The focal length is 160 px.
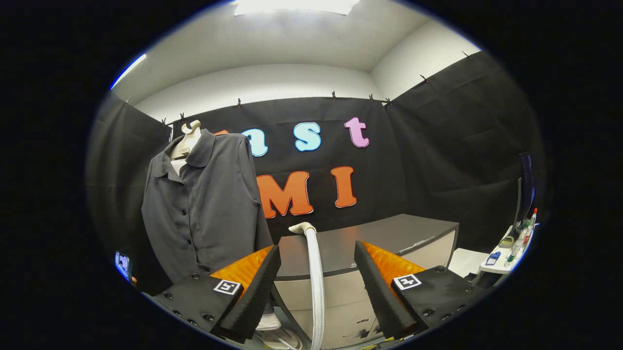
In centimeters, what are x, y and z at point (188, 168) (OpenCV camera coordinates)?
(-37.9, -4.4, 36.1)

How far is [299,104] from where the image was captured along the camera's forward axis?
49.53 inches

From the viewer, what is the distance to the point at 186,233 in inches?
12.41

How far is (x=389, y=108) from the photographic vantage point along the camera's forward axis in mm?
1413

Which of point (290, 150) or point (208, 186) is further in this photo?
point (290, 150)

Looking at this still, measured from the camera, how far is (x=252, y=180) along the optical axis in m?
0.40

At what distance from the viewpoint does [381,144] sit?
1329 millimetres

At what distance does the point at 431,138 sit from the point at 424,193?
53.6 centimetres

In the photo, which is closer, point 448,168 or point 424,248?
point 424,248

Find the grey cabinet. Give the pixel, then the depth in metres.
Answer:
[389, 238], 0.410 metres

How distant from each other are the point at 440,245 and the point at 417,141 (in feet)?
3.88

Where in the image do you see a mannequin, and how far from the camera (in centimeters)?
(187, 141), 39.7 centimeters

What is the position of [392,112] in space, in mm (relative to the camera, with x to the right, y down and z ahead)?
(794, -822, 1379)

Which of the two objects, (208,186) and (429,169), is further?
(429,169)

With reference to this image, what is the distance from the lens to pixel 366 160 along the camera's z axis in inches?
50.28

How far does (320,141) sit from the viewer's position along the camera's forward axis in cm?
122.7

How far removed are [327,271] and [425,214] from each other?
1.24 m

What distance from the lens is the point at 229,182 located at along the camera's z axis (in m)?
0.39

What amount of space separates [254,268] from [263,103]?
4.798 ft

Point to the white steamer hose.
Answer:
[316, 277]
